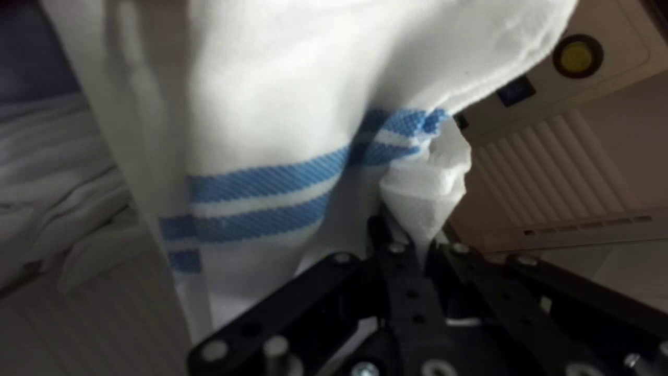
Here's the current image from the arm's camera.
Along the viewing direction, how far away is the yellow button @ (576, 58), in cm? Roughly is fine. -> 20 cm
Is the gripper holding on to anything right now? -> Yes, it is pinching a piece of white cloth.
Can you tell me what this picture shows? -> A black mechanical gripper holds up white fabric with blue stripes, with more pale cloth on the left and a beige ridged surface with a round yellow-centred feature on the right.
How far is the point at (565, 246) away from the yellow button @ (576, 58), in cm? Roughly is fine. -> 17 cm
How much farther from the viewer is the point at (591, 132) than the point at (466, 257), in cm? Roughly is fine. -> 12 cm
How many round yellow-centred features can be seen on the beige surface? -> Just one.
